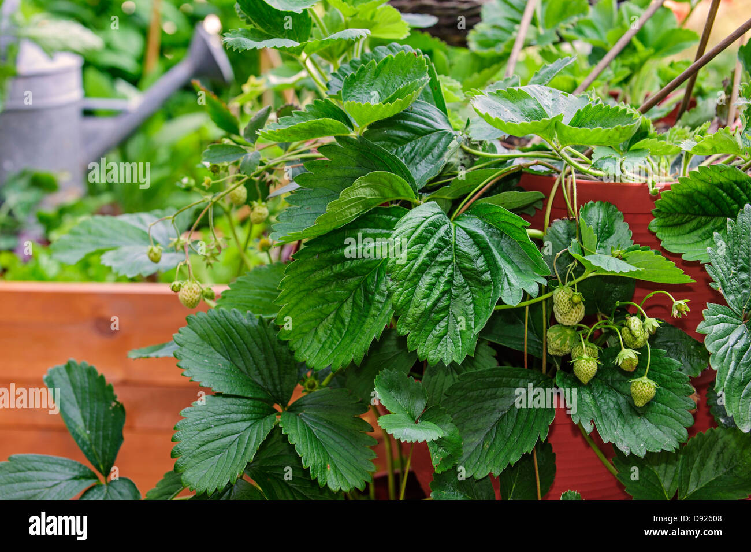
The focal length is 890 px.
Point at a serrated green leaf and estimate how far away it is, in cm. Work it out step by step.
Location: (457, 276)
Edge pixels: (408, 345), (511, 214)
Span in pixels = sqrt((511 - 408)^2 + (345 - 214)^2) = 167 px
Physical span ≈ 8.4 cm
Depth = focal length * physical span / span in pixels = 890 * 8.4 / 167 = 44.8 cm
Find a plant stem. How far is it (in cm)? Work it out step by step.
Location: (545, 295)
Edge pixels: (495, 309), (596, 273)
Span in pixels = sqrt((596 - 495)^2 + (309 - 273)^2) = 107 px
Physical span ≈ 5.5 cm
Depth = focal length * physical span / span in pixels = 890 * 5.5 / 107 = 45.7 cm
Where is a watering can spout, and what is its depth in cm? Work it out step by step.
Location: (155, 95)
Edge pixels: (83, 149), (222, 45)
Span in pixels = sqrt((222 - 83)^2 + (149 - 45)^2) = 174 px
Physical span ≈ 27.3 cm
Depth = focal length * physical span / span in pixels = 890 * 27.3 / 174 = 139.6 cm
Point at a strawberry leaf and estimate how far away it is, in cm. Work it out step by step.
Location: (339, 291)
Edge pixels: (307, 362), (378, 207)
Span in pixels = sqrt((378 - 307)^2 + (362 - 207)^2) = 170 px
Physical span ≈ 9.1 cm
Depth = focal length * physical span / span in pixels = 890 * 9.1 / 170 = 47.6 cm
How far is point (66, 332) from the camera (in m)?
0.85
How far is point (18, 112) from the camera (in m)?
1.32
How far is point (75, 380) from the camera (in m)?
0.59
